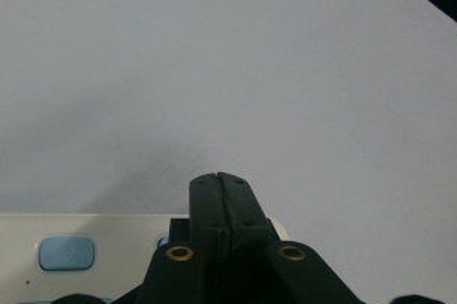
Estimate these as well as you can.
estimated width of the pale blue switch near x=68, y=250: 1.2 centimetres
the pale blue switch near x=68, y=250 longest dimension: 1.8 centimetres
camera depth of the pale blue switch near x=68, y=250: 11.6 centimetres
